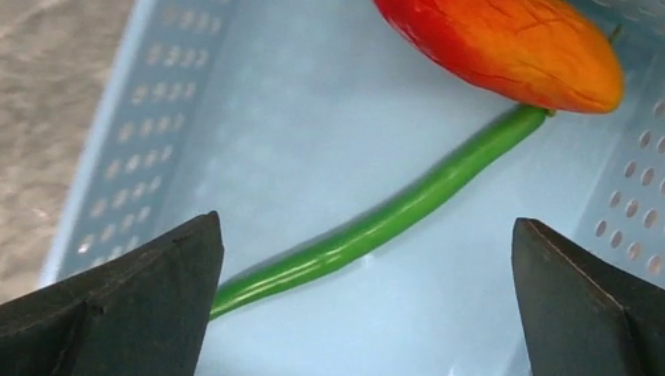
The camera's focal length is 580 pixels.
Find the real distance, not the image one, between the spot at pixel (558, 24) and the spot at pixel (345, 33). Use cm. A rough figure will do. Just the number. 10
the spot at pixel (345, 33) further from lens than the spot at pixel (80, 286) yes
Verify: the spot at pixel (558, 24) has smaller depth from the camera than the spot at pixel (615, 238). yes
